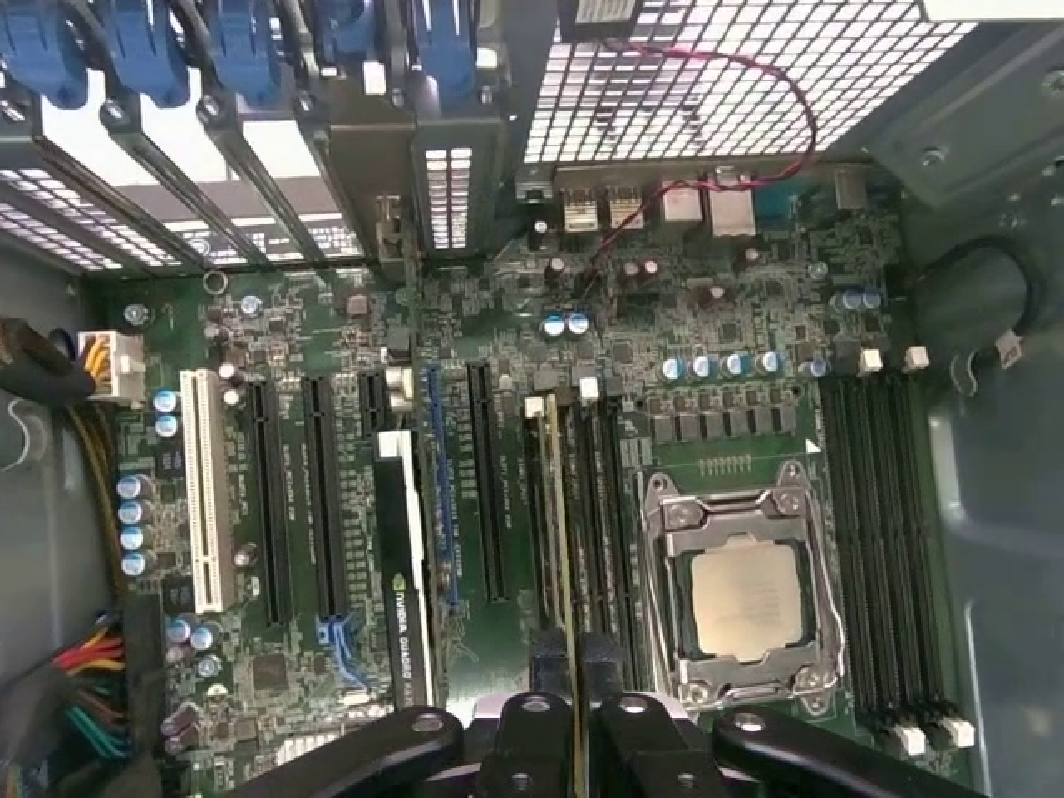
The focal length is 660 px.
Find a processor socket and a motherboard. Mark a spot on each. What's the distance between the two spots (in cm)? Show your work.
Processor socket: pixel (743, 619), depth ~ 25.5 cm
Motherboard: pixel (649, 444), depth ~ 26.3 cm
Offset across the image ~ 7.7 cm
Depth offset = 26.3 - 25.5 = 0.8 cm
Straight-line distance = sqrt(offset across the image**2 + depth offset**2) = sqrt(7.7**2 + 0.8**2) = 7.7 cm
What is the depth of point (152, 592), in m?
0.23
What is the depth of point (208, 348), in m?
0.25
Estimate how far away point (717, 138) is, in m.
0.22
